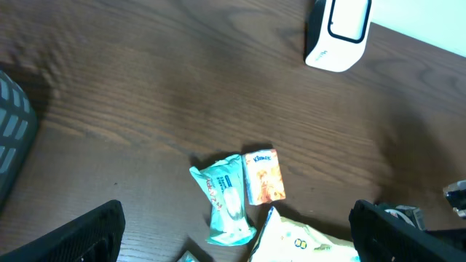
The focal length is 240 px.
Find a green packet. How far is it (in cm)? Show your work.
Position in the image: (219, 179)
Endpoints: (215, 163), (235, 244)
Size in pixels = sqrt((235 - 215)^2 + (244 - 163)^2) = 83 px
Real size ≈ 10.8 cm
Distance from the camera = focal length * real size / size in pixels = 240 * 10.8 / 83 = 31.2 cm
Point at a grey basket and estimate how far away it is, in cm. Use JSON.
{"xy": [18, 119], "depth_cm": 23.9}
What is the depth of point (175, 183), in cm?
33.3
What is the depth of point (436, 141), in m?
0.485
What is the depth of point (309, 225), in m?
0.376
